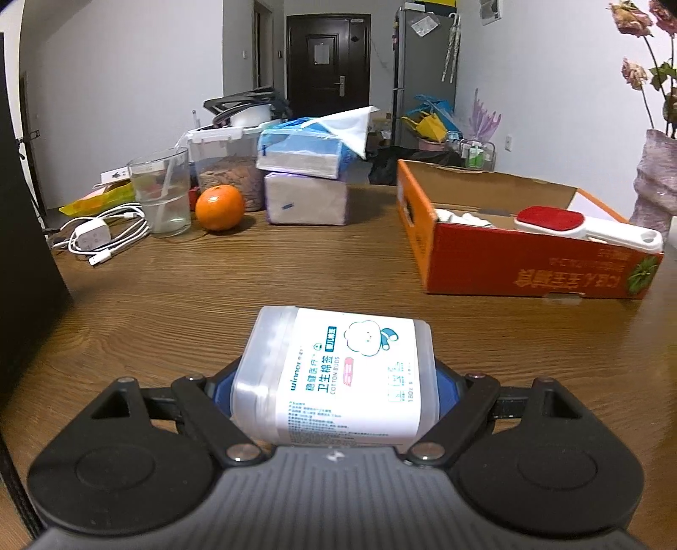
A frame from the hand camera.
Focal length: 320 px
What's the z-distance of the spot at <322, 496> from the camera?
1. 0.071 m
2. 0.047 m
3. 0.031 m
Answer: 2
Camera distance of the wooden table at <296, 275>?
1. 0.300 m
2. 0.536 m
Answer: 1
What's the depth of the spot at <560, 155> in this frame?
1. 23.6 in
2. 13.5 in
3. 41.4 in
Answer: 3
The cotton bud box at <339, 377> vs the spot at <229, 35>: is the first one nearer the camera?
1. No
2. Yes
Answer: 2
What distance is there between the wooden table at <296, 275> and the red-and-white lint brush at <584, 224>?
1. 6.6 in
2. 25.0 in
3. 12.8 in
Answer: 3
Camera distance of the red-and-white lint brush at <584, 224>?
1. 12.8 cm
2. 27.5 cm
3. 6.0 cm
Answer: 2
